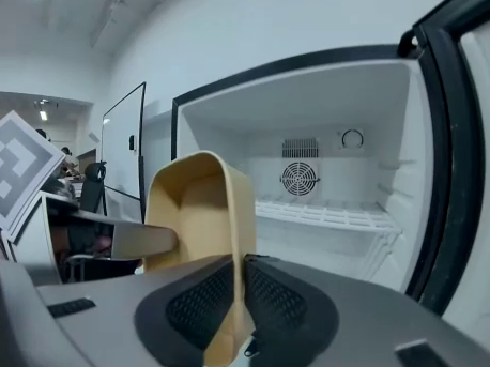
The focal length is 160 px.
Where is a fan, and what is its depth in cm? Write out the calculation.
Position in the image: (300, 181)
Edge pixels: (286, 166), (311, 190)
Size in pixels = √((311 - 286)² + (190 - 166)²) = 35 px
Actual size ≈ 8.3 cm
Depth = focal length · actual size / size in pixels = 160 · 8.3 / 35 = 37.9 cm
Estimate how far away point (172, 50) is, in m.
1.123
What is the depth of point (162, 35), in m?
1.233
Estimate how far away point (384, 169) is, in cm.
22.9
